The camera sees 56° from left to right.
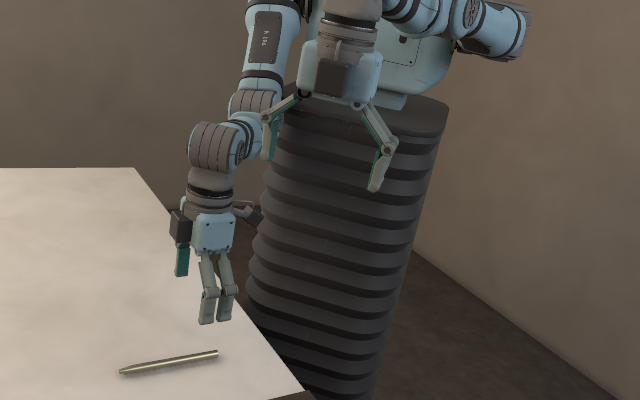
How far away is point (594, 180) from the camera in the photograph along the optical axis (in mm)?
2433

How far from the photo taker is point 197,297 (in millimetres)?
1096

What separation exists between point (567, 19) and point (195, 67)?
174.2cm

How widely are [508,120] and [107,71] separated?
1883 mm

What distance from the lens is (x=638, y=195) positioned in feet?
7.489

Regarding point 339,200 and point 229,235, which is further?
point 339,200

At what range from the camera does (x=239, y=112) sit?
3.149ft

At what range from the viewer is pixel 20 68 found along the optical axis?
263.6 cm

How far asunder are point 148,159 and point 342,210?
2.224m

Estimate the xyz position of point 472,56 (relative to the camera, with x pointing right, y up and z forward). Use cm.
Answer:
(74.8, 70.4, 295.7)

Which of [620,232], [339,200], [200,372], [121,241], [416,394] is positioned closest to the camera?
[200,372]

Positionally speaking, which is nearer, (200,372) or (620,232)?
(200,372)

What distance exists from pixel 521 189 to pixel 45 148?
221.0 centimetres

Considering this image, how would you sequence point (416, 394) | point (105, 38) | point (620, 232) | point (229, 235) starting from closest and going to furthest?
1. point (229, 235)
2. point (416, 394)
3. point (620, 232)
4. point (105, 38)

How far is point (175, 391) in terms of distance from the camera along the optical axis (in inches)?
33.70

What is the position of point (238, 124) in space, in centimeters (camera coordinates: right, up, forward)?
(-11.6, 10.8, 86.0)

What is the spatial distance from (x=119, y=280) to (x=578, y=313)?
6.716ft

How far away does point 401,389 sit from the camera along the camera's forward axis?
2182 millimetres

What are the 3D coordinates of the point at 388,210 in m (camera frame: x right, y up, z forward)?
(0.123, -0.019, 1.082)

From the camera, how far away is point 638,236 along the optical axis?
2288 mm

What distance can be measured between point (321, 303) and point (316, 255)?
3.93 inches

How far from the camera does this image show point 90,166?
2.964 metres

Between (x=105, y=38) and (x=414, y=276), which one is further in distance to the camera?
(x=414, y=276)
